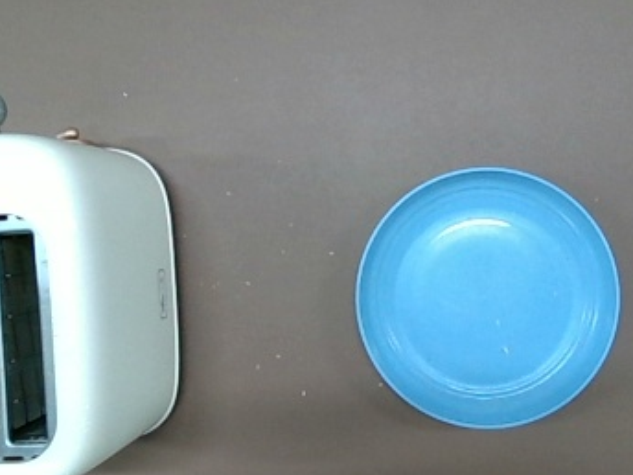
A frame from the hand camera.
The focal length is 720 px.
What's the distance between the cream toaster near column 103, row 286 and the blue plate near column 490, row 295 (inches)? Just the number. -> 11
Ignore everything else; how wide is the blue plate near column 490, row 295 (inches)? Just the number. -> 8
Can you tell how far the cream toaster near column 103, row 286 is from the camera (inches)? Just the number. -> 18
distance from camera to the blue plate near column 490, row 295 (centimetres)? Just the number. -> 56
